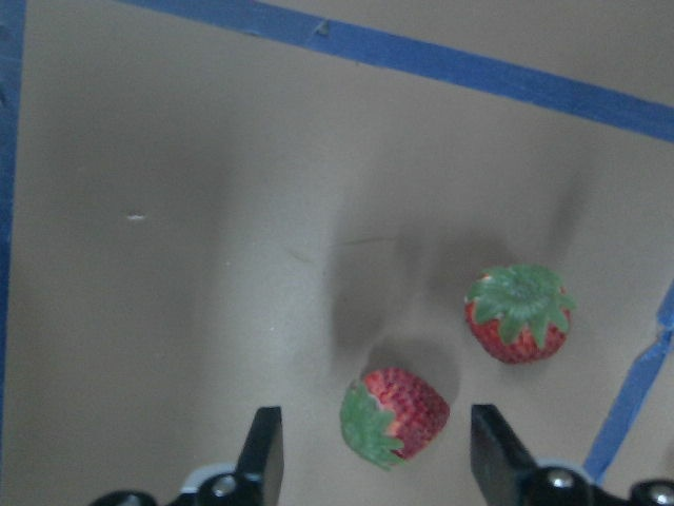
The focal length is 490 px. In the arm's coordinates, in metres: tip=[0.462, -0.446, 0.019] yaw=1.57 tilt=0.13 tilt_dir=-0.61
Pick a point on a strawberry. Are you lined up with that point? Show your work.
Strawberry: at (392, 415)
Where the gripper would land: (375, 430)
Offset right in the picture ≈ 0.005 m
Offset up in the picture ≈ 0.006 m
Picture right, in the arm's axes = (cos(yaw), sin(yaw)) = (cos(1.57), sin(1.57)) = (0.001, 1.000)
Picture up, in the arm's axes = (-sin(yaw), cos(yaw)) = (-1.000, 0.001)
Move = offset right · picture right + offset up · picture up = 0.005 · (0.001, 1.000) + 0.006 · (-1.000, 0.001) = (-0.006, 0.005) m
Goal = tip + move = (0.462, -0.446) + (-0.006, 0.005) = (0.456, -0.441) m
Length of the move = √((-0.006)² + 0.005²) = 0.008 m
Lined up (within 0.02 m)? 0.008 < 0.02, so yes
